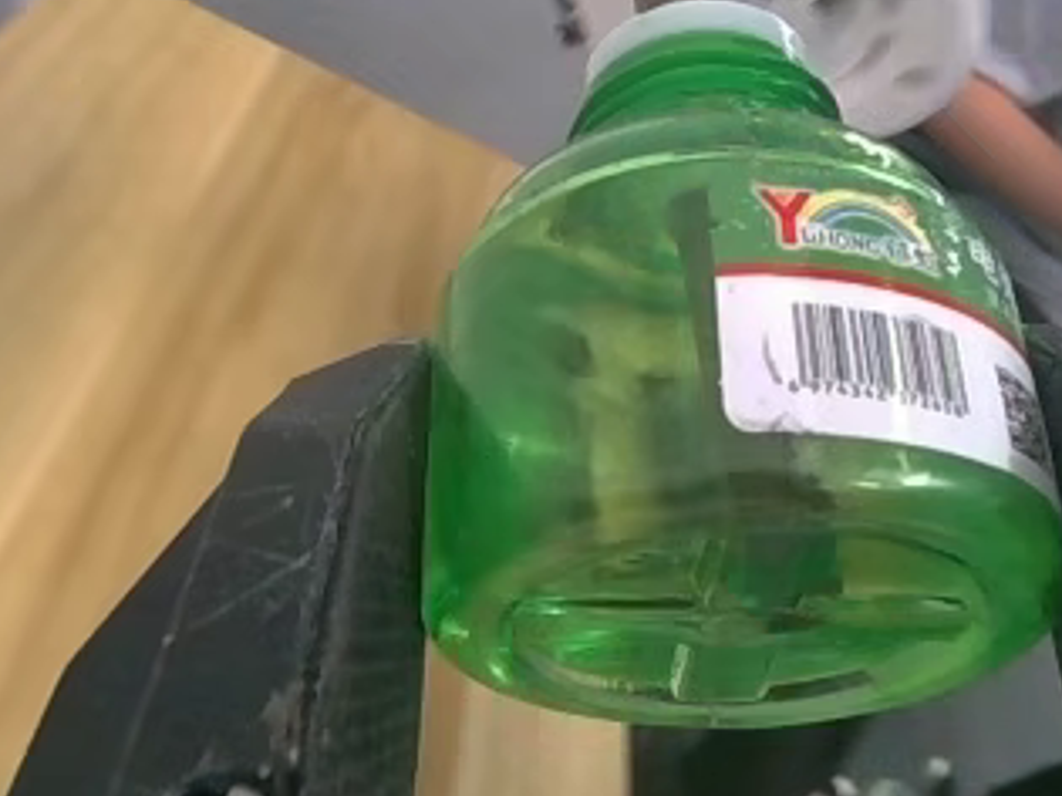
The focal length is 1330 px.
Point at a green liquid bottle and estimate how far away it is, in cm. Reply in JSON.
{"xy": [743, 487], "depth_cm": 7.6}
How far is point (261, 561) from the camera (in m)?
0.07
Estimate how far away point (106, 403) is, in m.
0.41
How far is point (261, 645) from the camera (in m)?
0.06
